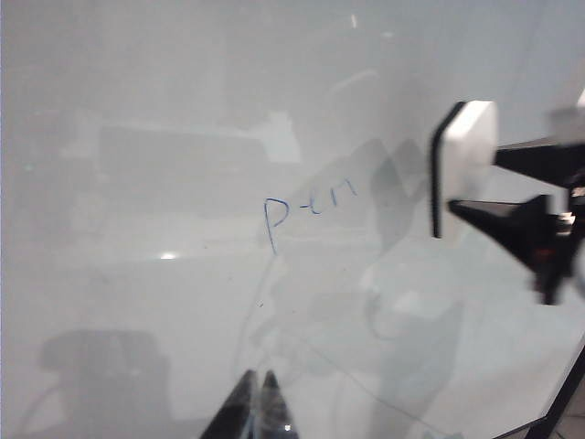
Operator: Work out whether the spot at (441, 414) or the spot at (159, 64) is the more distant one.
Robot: That's the spot at (441, 414).
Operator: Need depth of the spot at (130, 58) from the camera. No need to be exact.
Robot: 26 cm, roughly.
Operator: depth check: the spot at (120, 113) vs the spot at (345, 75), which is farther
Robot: Looks like the spot at (345, 75).
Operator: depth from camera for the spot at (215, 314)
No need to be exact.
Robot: 38 cm, roughly.
